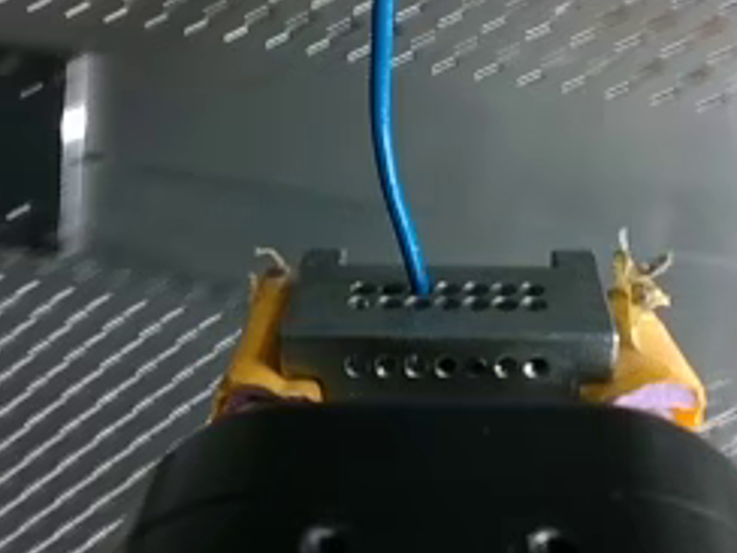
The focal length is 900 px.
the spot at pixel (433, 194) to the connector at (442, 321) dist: 31.1 cm
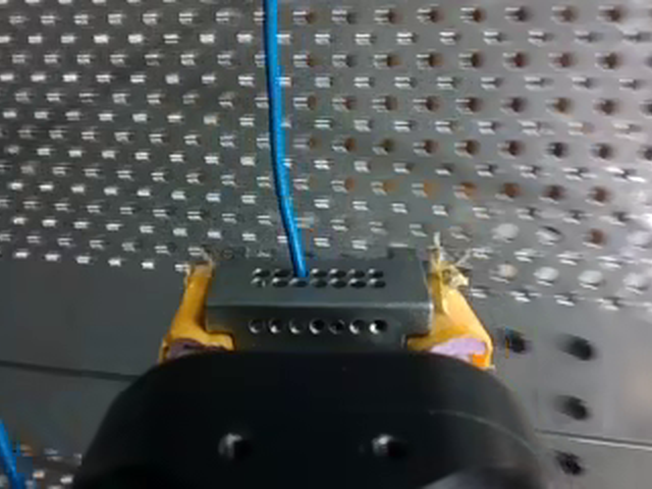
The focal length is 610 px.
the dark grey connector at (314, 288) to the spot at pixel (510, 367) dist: 21.7 cm
